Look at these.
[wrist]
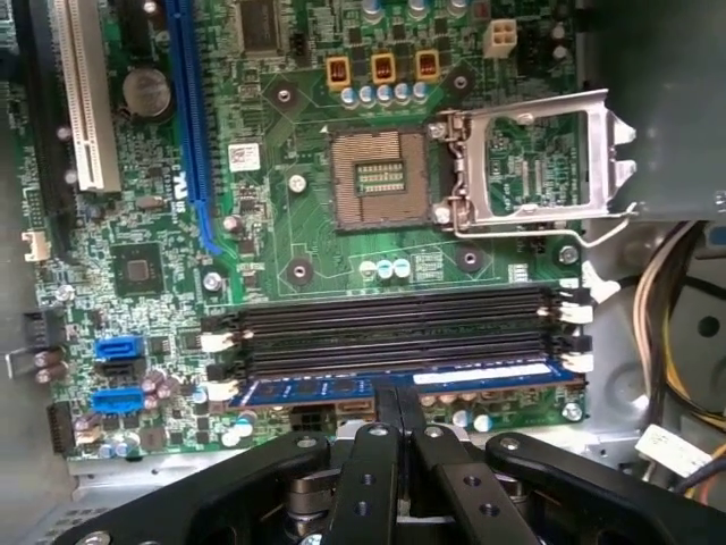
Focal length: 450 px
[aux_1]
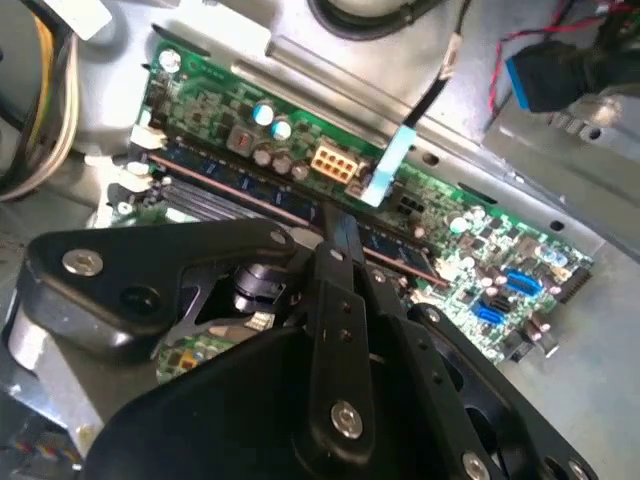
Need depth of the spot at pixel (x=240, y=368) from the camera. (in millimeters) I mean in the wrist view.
191
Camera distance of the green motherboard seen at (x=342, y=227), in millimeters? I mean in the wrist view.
192
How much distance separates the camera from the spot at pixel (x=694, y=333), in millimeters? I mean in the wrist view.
209
